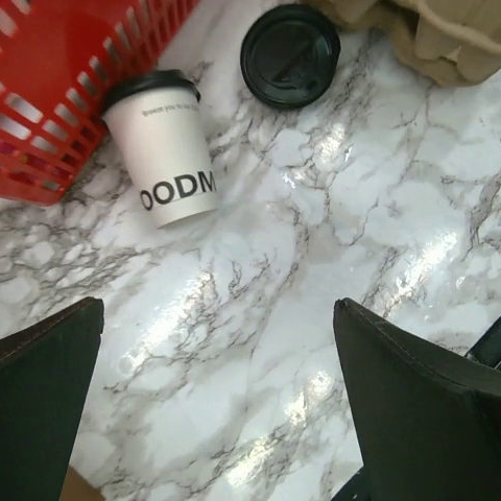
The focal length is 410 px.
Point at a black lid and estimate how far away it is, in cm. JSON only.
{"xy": [290, 49], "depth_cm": 39.0}
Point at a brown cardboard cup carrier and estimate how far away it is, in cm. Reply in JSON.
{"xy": [457, 42], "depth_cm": 30.3}
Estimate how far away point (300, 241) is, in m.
0.396
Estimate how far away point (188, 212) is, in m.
0.341
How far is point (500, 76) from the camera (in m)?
0.406
